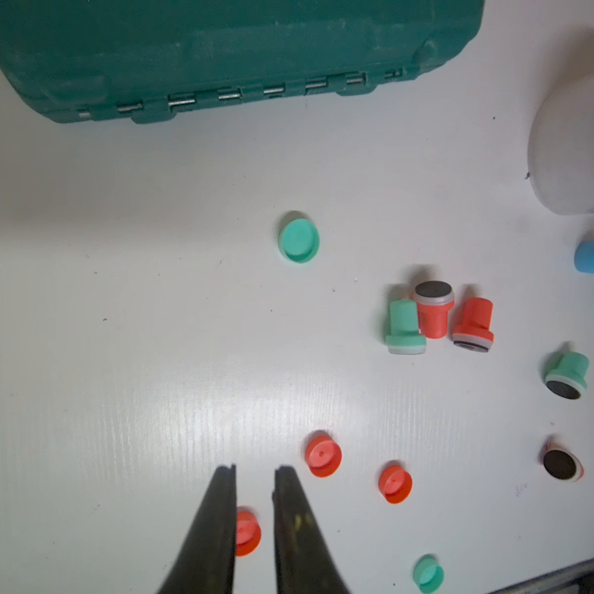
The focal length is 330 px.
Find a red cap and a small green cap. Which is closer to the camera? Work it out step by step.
Red cap: at (324, 456), depth ≈ 24.5 cm
Small green cap: at (298, 240), depth ≈ 21.7 cm
Depths: 21.7 < 24.5
Answer: small green cap
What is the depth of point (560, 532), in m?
0.337
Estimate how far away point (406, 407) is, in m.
0.262
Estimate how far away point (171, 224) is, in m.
0.198
